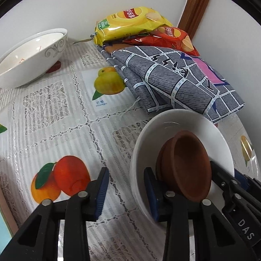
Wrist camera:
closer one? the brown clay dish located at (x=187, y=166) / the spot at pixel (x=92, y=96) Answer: The brown clay dish located at (x=187, y=166) is in front.
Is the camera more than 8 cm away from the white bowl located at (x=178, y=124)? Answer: yes
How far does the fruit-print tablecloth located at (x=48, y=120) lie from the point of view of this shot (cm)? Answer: Depth: 14.9 cm.
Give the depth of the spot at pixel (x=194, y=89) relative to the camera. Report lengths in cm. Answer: It's roughly 12.3 cm from the lens.
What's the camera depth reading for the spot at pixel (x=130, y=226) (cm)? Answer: Close to 10.9 cm.
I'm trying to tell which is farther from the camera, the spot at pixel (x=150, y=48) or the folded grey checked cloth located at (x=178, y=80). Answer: The spot at pixel (x=150, y=48) sits farther back.
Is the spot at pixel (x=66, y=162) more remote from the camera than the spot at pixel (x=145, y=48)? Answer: no
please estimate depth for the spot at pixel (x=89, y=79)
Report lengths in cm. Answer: Its depth is about 19.3 cm.
